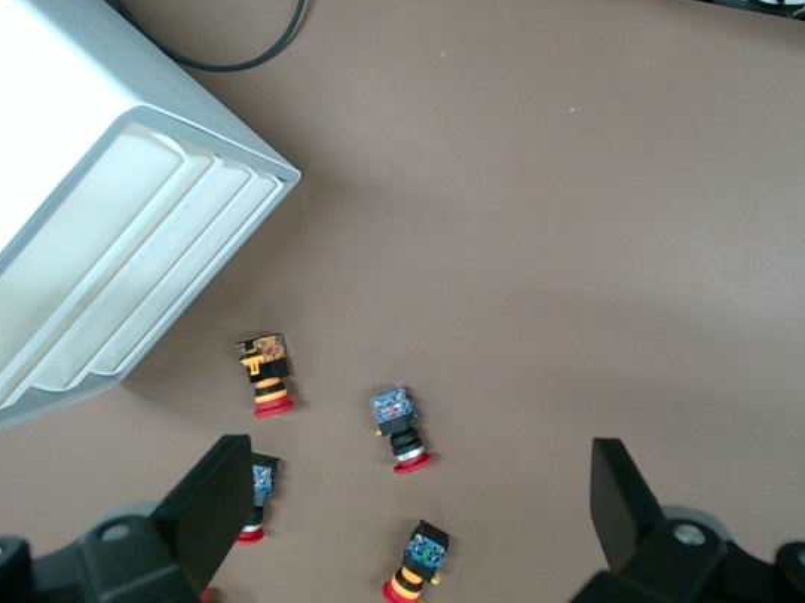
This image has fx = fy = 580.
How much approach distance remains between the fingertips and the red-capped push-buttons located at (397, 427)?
368 millimetres
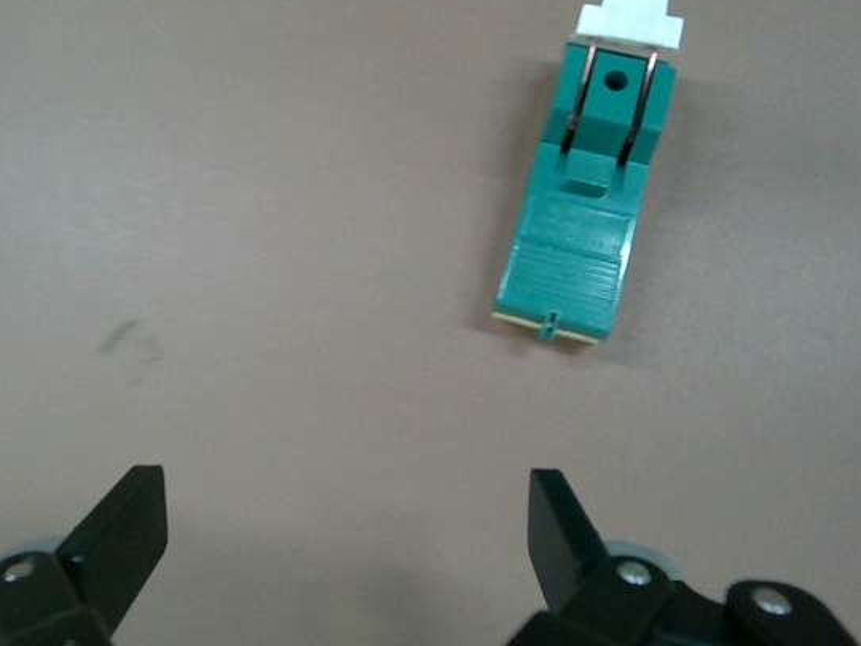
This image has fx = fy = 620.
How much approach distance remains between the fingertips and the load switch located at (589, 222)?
77 millimetres
